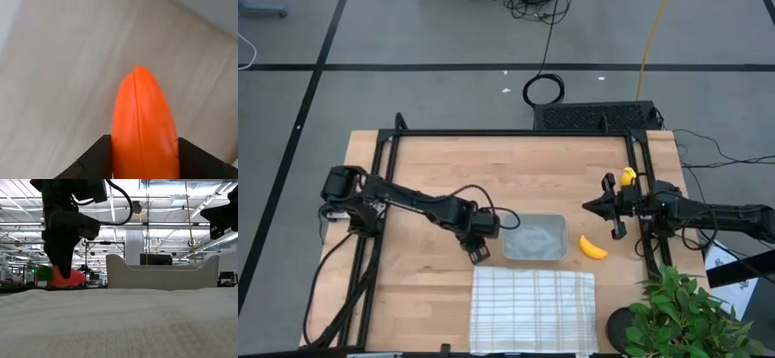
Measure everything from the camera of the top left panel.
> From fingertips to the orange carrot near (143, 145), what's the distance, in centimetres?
1.8
